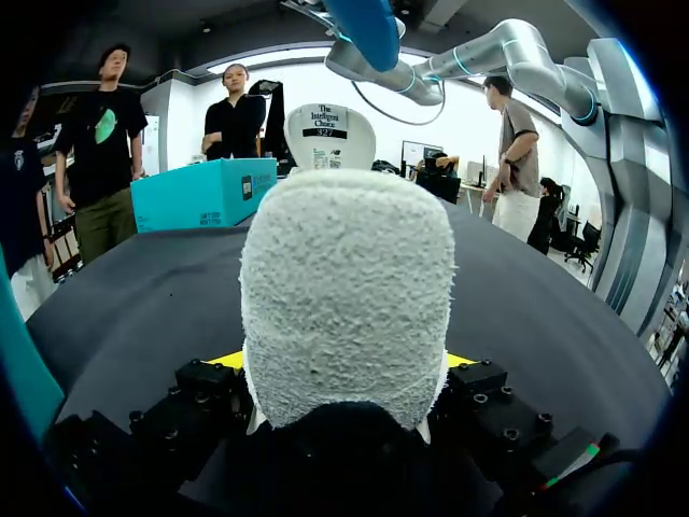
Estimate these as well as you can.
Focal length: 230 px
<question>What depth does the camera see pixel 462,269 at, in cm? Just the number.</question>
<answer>27.3</answer>
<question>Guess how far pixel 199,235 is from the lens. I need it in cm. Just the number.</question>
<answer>37.6</answer>
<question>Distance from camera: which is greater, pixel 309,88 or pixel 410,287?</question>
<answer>pixel 309,88</answer>
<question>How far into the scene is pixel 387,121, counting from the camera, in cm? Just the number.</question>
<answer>264.3</answer>
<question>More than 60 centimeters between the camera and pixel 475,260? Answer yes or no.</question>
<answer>No.</answer>
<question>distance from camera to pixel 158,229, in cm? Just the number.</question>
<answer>39.8</answer>
